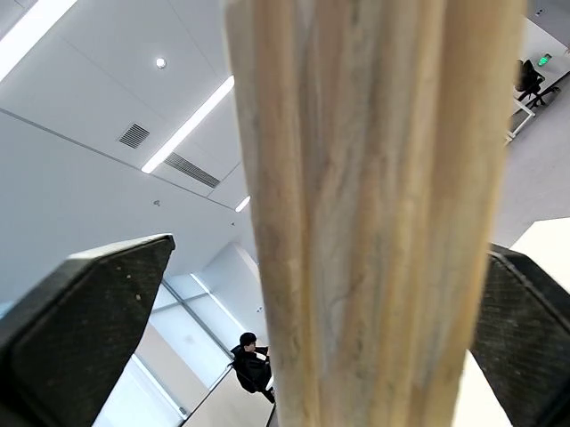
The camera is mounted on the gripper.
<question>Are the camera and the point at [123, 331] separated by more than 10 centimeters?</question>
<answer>no</answer>
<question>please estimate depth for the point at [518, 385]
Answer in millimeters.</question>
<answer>61 millimeters</answer>
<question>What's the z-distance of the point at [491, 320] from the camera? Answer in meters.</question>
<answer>0.068 meters</answer>
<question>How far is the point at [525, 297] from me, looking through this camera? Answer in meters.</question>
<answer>0.060 meters</answer>
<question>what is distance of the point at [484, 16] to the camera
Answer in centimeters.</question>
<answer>6.5 centimeters</answer>
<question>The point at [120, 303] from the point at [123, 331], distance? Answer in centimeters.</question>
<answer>0.7 centimeters</answer>
